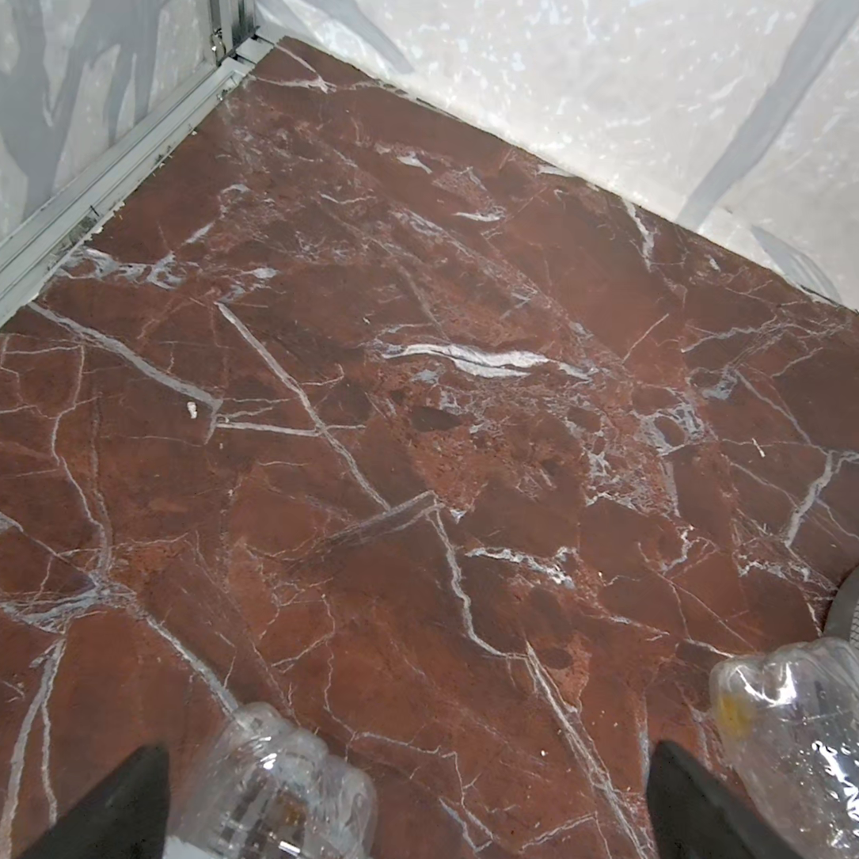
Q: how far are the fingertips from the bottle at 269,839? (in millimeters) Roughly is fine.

The Euclidean distance from the gripper fingertips to the bottle at 269,839 is 88 millimetres.

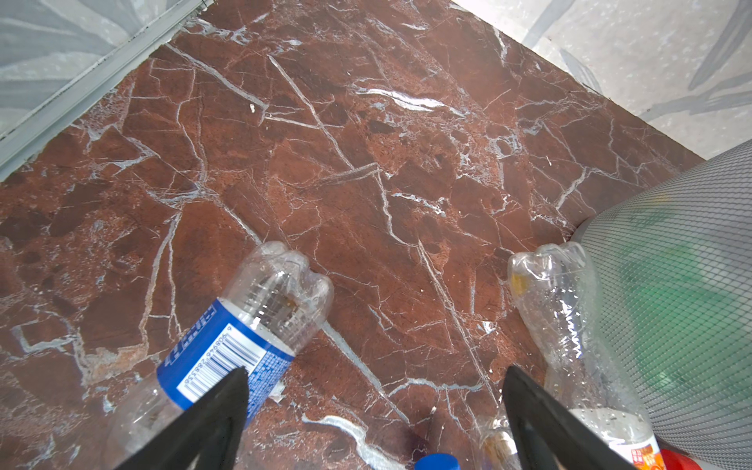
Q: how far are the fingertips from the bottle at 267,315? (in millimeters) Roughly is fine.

The Euclidean distance from the gripper fingertips to the bottle at 267,315 is 76 millimetres.

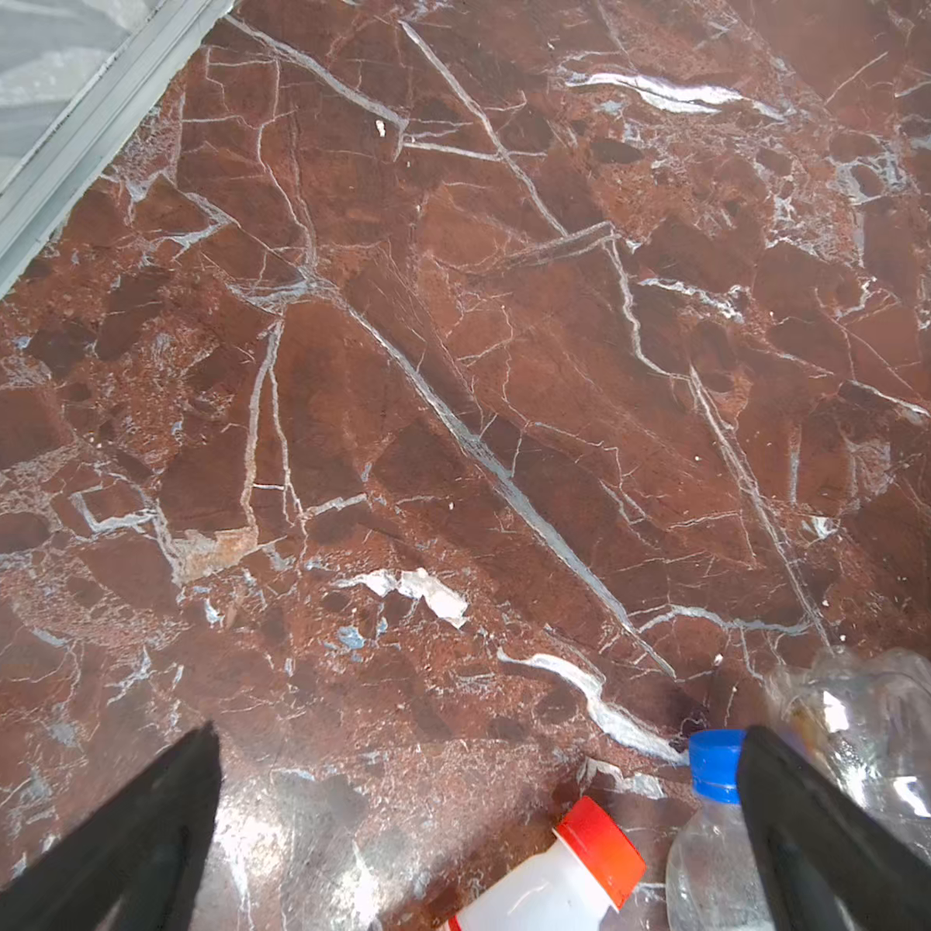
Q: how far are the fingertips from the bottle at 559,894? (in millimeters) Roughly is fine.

The Euclidean distance from the gripper fingertips to the bottle at 559,894 is 125 millimetres.

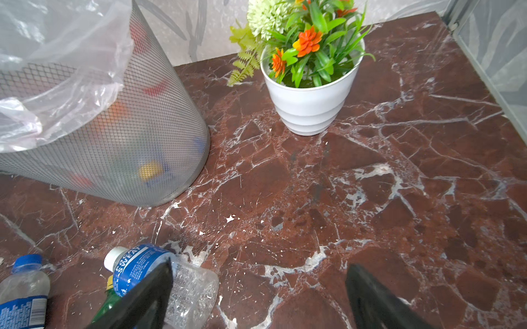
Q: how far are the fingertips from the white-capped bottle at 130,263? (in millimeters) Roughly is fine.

The Euclidean distance from the gripper fingertips to the white-capped bottle at 130,263 is 217 millimetres.

